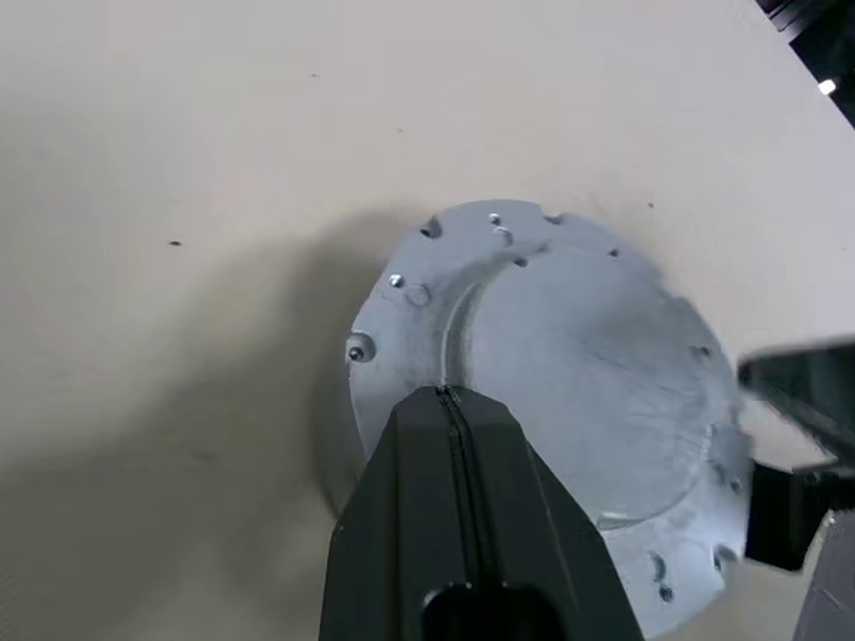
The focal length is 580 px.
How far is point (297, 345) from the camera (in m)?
0.13
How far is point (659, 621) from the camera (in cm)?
10.9
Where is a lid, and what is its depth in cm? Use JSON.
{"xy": [568, 400], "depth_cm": 11.3}
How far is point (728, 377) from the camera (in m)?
0.14
